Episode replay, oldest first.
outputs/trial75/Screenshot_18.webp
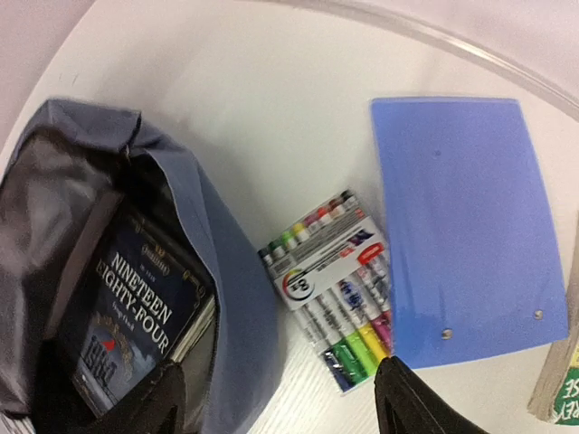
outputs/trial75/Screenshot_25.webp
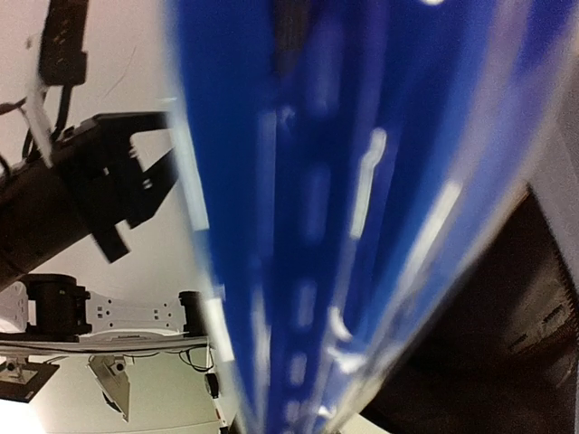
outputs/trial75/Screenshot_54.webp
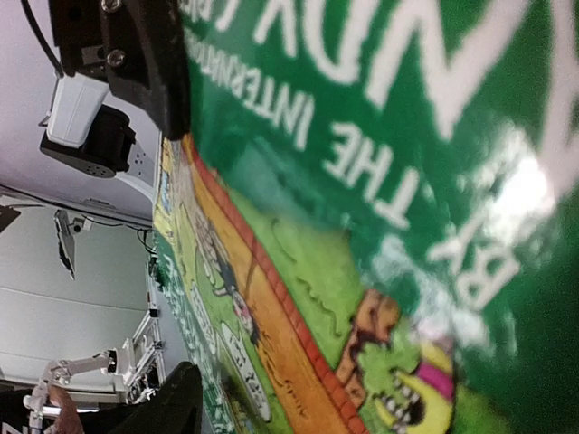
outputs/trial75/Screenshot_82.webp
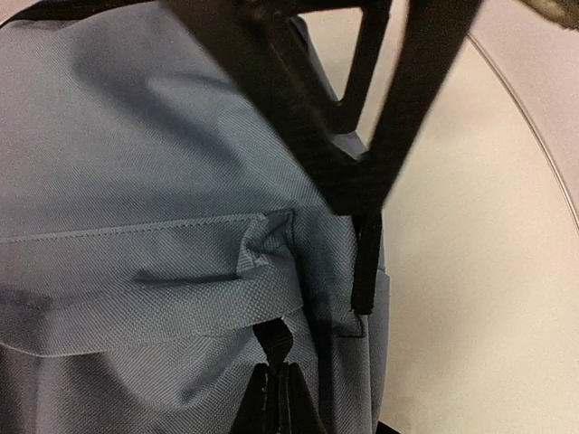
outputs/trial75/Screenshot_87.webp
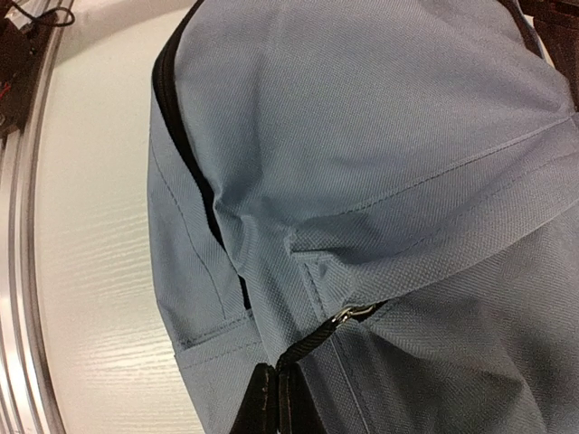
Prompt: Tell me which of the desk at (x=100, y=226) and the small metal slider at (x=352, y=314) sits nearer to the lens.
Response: The small metal slider.

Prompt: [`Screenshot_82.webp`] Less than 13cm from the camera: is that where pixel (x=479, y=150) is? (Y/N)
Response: N.

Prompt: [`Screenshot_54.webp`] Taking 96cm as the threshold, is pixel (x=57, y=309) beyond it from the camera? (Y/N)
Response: Y.

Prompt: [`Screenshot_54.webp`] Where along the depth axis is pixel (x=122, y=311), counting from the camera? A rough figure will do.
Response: 180cm.

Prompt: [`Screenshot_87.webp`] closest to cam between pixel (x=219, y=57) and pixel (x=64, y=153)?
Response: Pixel (x=219, y=57).

